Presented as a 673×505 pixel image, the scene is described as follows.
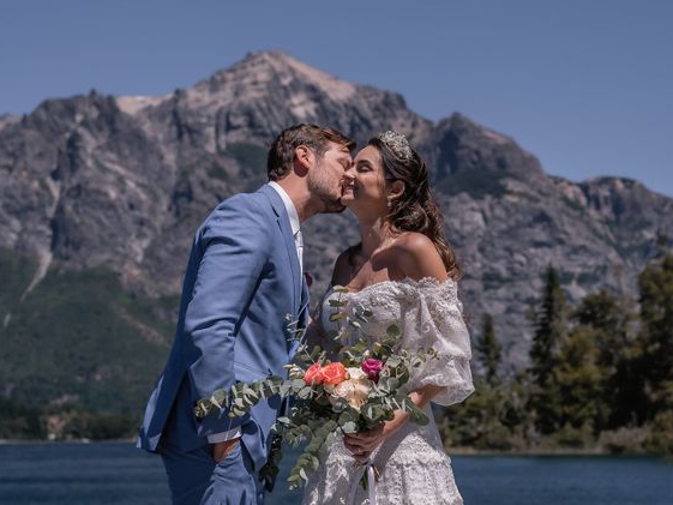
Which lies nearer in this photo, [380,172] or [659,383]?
[380,172]

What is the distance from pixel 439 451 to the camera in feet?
18.6

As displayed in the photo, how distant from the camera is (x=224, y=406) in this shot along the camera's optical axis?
498 cm

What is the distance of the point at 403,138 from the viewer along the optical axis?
5.82 metres

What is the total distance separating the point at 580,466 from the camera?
67.8 meters

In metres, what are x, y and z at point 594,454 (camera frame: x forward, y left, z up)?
(74.81, -14.67, -11.47)

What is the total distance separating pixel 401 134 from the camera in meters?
5.83

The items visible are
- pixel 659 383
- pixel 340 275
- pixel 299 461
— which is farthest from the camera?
pixel 659 383

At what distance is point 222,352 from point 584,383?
7077 cm

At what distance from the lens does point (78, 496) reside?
68.5m

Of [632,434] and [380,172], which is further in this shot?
[632,434]

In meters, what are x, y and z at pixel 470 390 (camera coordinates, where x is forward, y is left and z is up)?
(5.76, -0.59, -0.61)

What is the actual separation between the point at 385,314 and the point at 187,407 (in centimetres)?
96

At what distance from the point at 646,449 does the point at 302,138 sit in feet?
219

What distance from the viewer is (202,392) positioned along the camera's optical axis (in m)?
5.00

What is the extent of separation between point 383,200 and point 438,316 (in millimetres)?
566

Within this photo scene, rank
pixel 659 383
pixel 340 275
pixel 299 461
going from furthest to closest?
pixel 659 383, pixel 340 275, pixel 299 461

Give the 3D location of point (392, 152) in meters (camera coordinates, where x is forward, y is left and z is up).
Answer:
(5.72, -0.25, 0.43)

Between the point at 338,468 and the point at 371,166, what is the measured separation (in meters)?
1.31

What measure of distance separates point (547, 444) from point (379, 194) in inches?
2887

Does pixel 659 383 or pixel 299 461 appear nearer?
pixel 299 461

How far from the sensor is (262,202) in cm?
548

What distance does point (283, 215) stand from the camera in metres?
5.56
